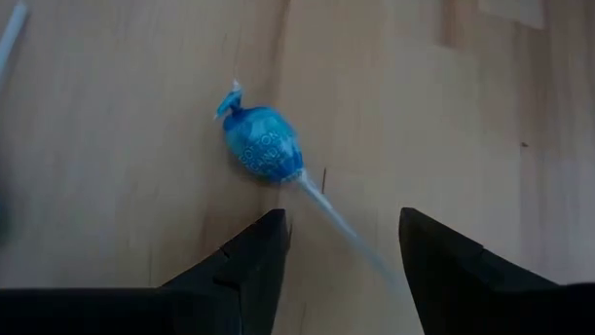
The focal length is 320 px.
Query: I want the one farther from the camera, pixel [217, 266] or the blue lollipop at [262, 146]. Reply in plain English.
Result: Looks like the blue lollipop at [262, 146].
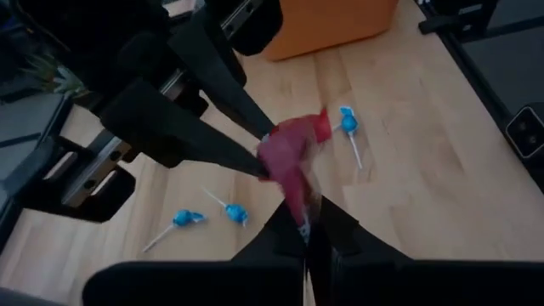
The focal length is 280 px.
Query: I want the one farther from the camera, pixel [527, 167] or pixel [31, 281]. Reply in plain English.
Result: Looks like pixel [31, 281].
